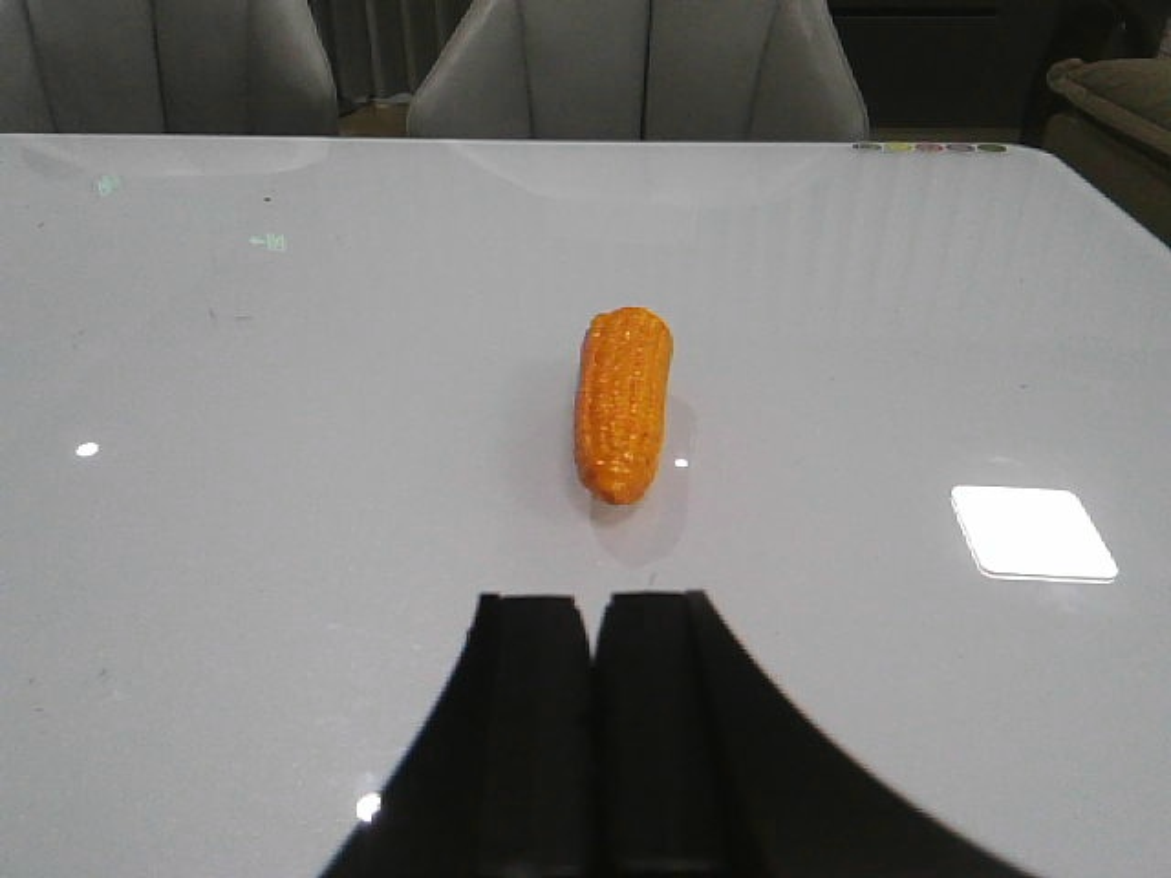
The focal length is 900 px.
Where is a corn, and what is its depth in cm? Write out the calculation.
Location: (619, 412)
Opposite edges: (577, 400), (665, 409)
Size in the image = √((665 - 577)² + (409 - 400)²) = 88 px
True size ≈ 3.9 cm
Depth = focal length · true size / size in the image = 900 · 3.9 / 88 = 39.9 cm
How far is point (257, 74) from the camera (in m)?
1.10
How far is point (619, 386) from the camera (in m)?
0.40
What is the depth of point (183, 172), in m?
0.80
